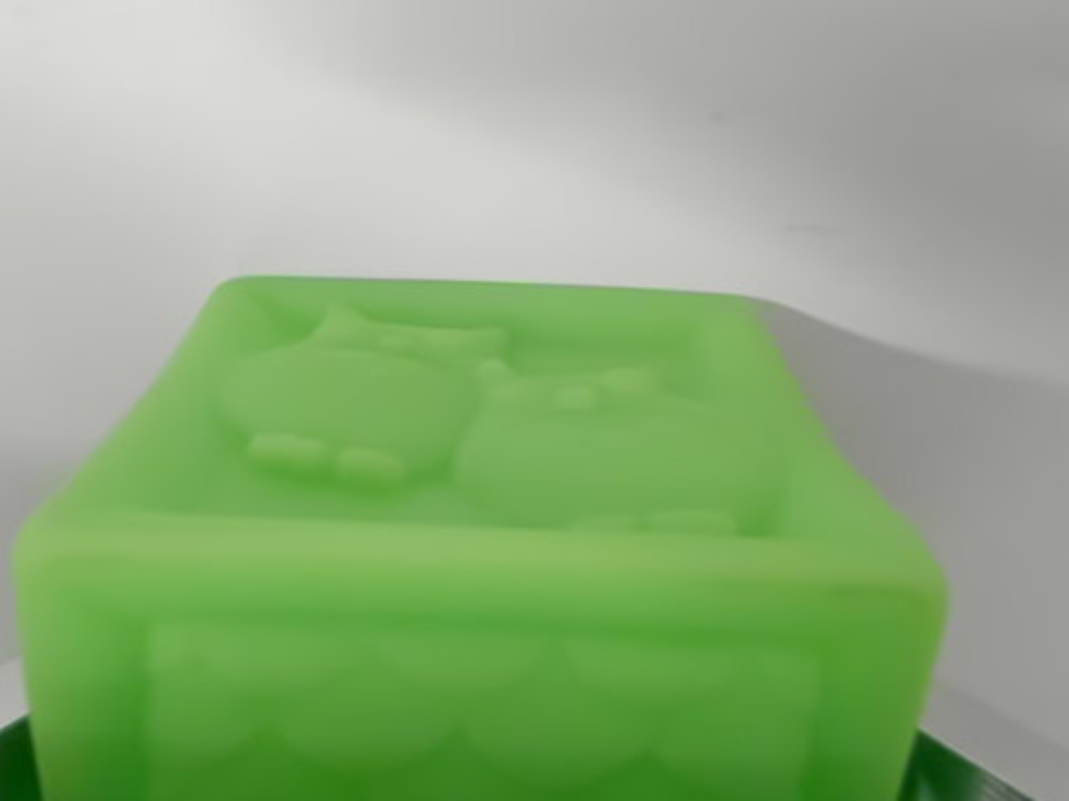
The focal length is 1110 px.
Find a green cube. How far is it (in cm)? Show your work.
Pixel: (420, 549)
Edges: (18, 550), (927, 550)
Size in the image = 927 - 18 = 909 px
True size: about 5.5 cm
Distance = focal length * true size / size in the image = 1110 * 5.5 / 909 = 6.7 cm
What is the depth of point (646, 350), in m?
0.098
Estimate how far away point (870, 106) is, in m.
0.106
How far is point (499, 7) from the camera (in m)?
0.104
